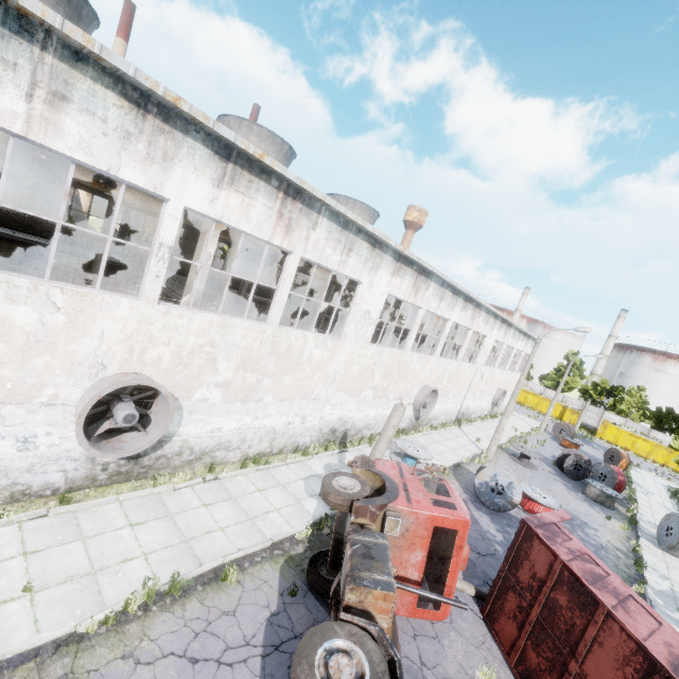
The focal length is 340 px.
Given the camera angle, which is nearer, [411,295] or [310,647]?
[310,647]

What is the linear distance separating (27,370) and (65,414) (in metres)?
1.40

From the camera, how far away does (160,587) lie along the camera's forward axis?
24.2 feet

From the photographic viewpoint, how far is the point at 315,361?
14.0m

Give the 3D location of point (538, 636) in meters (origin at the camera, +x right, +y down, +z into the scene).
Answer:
(4.65, 6.94, 7.94)

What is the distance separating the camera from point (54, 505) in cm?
841

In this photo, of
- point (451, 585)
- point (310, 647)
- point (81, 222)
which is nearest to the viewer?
point (310, 647)

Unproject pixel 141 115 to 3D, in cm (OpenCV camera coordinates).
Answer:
(-428, -486, 735)

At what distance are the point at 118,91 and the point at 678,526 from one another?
29.1 m

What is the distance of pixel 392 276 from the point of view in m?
15.8

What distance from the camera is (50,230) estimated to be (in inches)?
813

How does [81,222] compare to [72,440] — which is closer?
[72,440]

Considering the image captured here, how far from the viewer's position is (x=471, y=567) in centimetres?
1146

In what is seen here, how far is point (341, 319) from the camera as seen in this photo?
3919 cm

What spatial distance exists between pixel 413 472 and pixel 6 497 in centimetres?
1002

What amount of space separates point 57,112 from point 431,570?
14.1m

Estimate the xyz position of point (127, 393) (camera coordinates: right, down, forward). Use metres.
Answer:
(-5.85, 1.48, 9.38)

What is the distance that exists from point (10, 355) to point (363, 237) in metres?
11.1

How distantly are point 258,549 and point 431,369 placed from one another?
16.1m

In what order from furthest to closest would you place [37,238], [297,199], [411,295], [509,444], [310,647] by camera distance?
[509,444]
[37,238]
[411,295]
[297,199]
[310,647]

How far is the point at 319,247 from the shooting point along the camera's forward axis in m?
12.2

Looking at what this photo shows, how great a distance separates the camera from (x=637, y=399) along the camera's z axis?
175 ft

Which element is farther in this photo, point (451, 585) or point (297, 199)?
point (297, 199)
